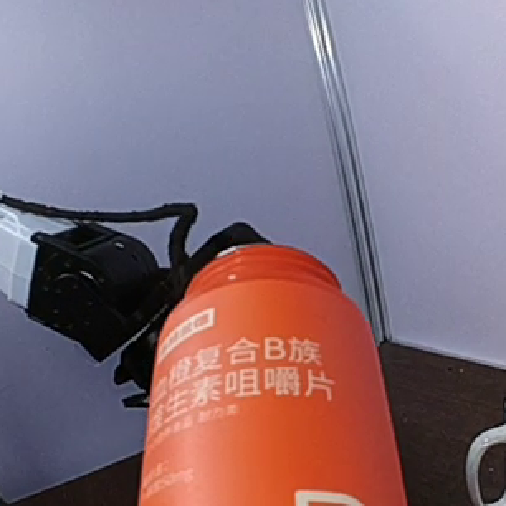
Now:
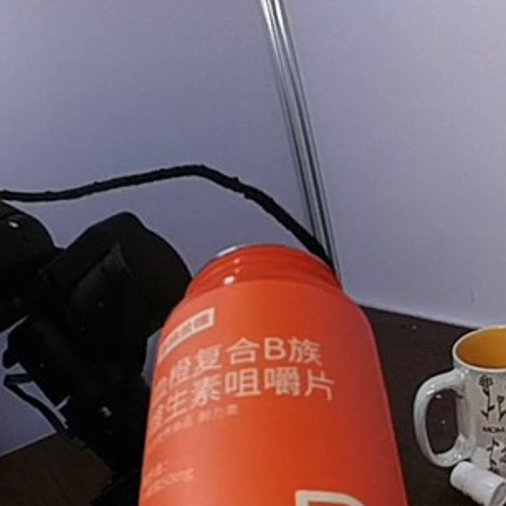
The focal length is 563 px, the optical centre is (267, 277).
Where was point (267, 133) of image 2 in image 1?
[318, 171]
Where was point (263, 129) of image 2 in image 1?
[315, 168]
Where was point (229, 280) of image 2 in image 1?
moved
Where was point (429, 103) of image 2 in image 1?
[481, 146]
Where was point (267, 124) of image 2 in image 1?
[318, 163]
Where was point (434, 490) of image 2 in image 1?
out of view
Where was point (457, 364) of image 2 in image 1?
out of view
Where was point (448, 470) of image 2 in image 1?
out of view
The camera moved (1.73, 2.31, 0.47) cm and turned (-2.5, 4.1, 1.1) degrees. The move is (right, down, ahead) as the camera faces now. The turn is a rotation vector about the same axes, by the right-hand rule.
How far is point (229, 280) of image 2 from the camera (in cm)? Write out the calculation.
In image 1: it moved, so can't triangulate
Depth ≈ 12.0 cm
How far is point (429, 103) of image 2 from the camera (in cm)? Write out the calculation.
In image 1: (481, 146)
Lens distortion: too large to triangulate
Depth ≈ 74.8 cm
